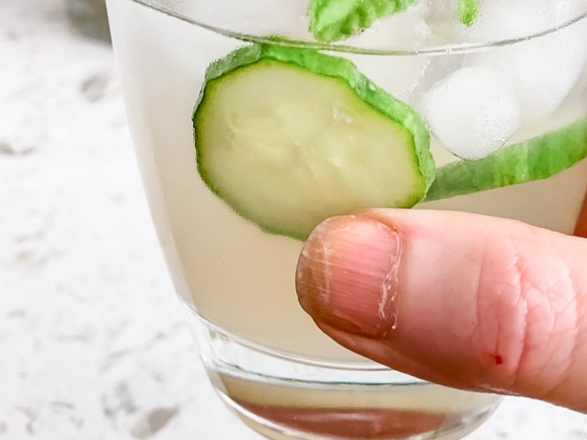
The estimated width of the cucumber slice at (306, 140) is 3.8 centimeters.
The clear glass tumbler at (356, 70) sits 21.8 centimeters from the camera.
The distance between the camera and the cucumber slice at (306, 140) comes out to 22.2 centimeters.
